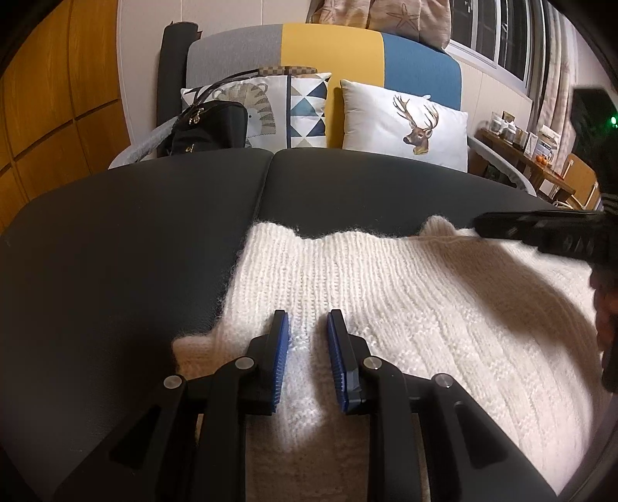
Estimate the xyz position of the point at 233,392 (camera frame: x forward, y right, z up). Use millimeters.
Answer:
(64, -23, -43)

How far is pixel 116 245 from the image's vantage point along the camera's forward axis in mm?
205

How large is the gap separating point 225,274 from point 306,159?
0.238 m

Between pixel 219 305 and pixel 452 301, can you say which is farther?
pixel 219 305

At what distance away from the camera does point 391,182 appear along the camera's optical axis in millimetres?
307

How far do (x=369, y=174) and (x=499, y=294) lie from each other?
0.239 metres

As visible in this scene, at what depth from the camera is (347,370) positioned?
7.8cm

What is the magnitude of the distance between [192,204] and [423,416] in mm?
287

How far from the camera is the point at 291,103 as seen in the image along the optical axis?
0.618m

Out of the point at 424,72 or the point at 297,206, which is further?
the point at 424,72

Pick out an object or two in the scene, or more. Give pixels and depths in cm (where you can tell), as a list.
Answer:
- sofa (332, 46)
- deer cushion (406, 124): 64.5 cm
- black padded table (135, 251): 19.8 cm
- black bag (211, 128): 57.0 cm

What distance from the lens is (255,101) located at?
24.22 inches

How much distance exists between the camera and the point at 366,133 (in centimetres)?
67.7

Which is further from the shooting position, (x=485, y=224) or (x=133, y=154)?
(x=133, y=154)

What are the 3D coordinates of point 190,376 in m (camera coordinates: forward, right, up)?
(0.101, -0.059, -0.061)

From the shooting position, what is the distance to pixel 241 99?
2.010ft

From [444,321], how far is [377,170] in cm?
26.9

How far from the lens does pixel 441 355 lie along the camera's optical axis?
10.6cm
